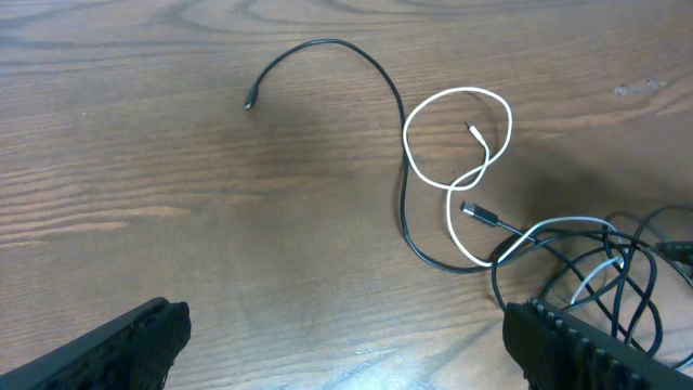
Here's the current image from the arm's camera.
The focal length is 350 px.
The depth of the point at (400, 294) is 35.6cm.
The camera sees the point at (578, 180) at a depth of 41.8cm.
The point at (479, 355) lies at roughly 34.7cm from the camera.
The depth of the point at (369, 252) is 36.5cm.
Relative to the camera, the point at (173, 190) sits at a depth of 36.2cm.
The actual distance between the point at (173, 190) and the point at (52, 262) is close to 12.5cm.
From the lens, the point at (25, 120) is about 36.7cm away.
